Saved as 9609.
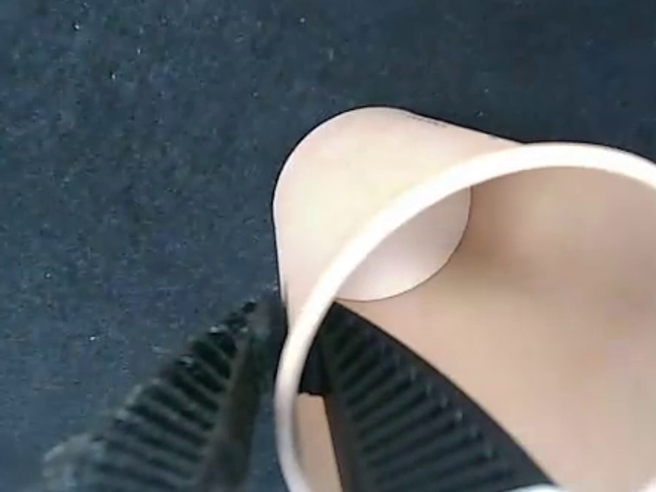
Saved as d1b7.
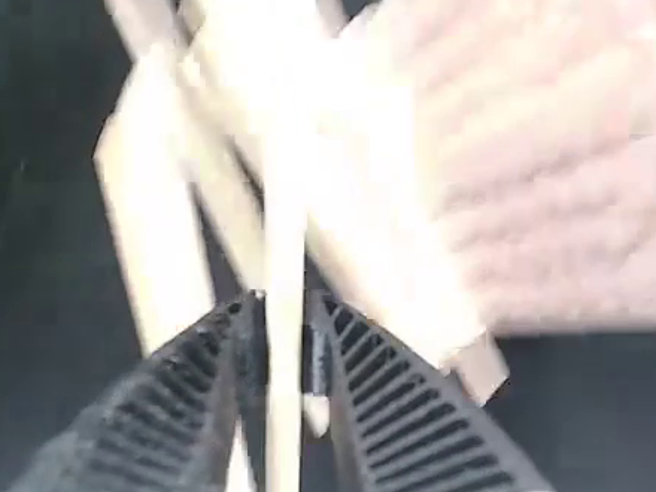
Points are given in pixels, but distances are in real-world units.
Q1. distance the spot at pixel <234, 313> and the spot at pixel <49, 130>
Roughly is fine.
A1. Close to 16 centimetres.

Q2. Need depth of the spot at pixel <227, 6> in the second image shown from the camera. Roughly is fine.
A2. That's 28 centimetres.

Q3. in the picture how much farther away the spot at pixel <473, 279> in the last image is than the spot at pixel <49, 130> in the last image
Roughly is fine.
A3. I'd say 4 centimetres.

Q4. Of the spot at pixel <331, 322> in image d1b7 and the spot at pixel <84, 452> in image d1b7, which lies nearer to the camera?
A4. The spot at pixel <84, 452> in image d1b7 is nearer.

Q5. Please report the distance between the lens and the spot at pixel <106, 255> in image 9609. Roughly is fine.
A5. Roughly 19 centimetres from the viewpoint.

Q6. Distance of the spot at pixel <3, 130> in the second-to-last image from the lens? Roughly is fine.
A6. It's roughly 17 centimetres from the lens.

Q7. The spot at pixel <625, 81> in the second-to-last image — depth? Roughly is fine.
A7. Roughly 18 centimetres.

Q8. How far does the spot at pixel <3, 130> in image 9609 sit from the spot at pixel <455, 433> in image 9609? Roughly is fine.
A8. It comes to 14 centimetres.

